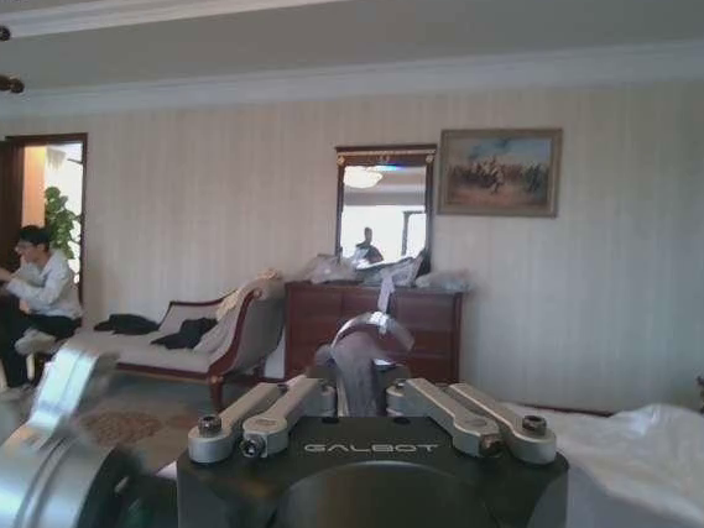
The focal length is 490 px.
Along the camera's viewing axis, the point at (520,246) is 3.45 metres out.
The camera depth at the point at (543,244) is 3.41 metres.
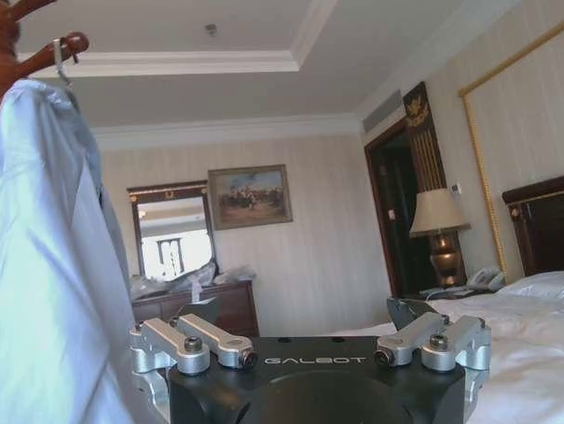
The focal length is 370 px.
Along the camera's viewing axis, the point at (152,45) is 2.63 metres out.
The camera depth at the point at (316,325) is 3.75 metres.
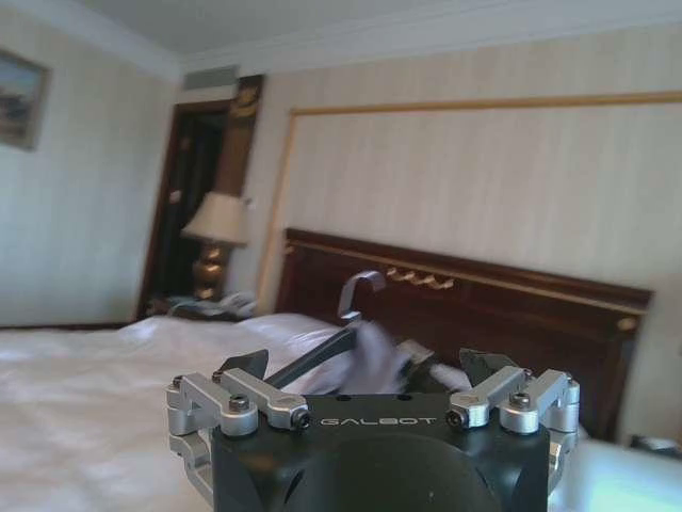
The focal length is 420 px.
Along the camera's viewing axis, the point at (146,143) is 3.70 metres out.
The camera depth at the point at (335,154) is 2.65 metres.
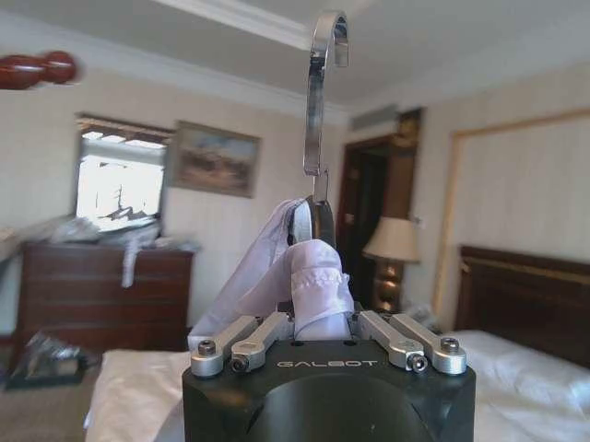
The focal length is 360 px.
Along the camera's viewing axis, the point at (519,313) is 2.07 metres out.
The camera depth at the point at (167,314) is 2.91 metres.
